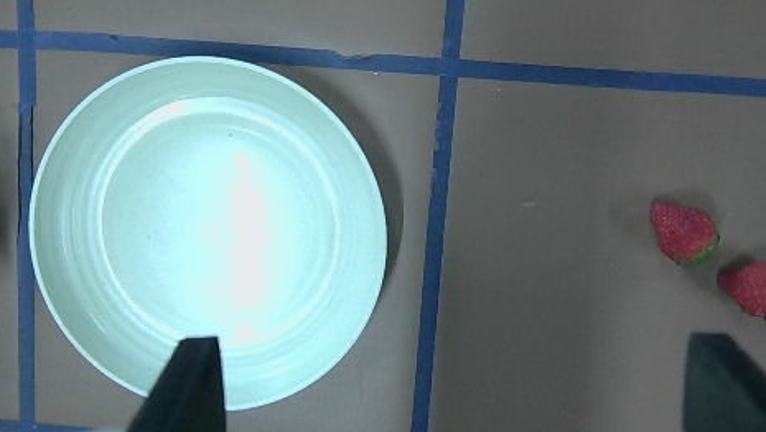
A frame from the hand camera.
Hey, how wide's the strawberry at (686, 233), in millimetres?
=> 29 mm
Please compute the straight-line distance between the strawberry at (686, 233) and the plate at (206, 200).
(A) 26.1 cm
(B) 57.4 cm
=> A
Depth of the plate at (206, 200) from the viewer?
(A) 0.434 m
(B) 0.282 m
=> A
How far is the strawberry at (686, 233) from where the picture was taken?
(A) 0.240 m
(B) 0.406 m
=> B
